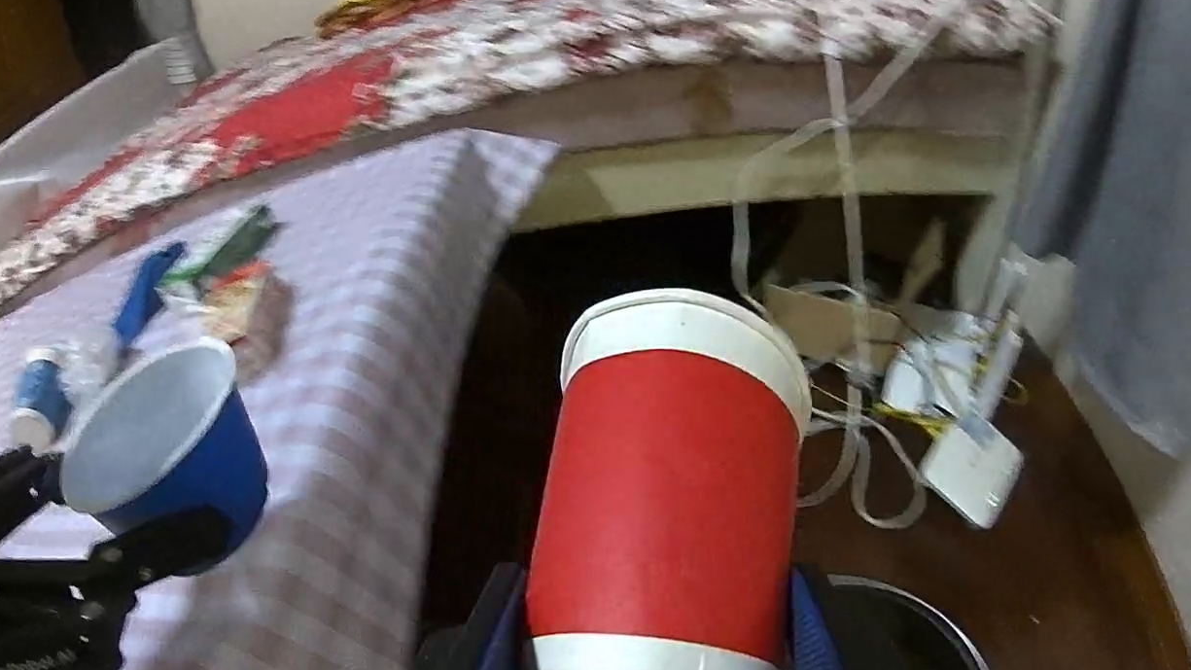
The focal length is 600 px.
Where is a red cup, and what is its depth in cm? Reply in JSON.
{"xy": [656, 602], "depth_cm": 9.4}
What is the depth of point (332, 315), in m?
0.348
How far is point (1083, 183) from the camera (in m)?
0.424
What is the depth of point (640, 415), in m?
0.112
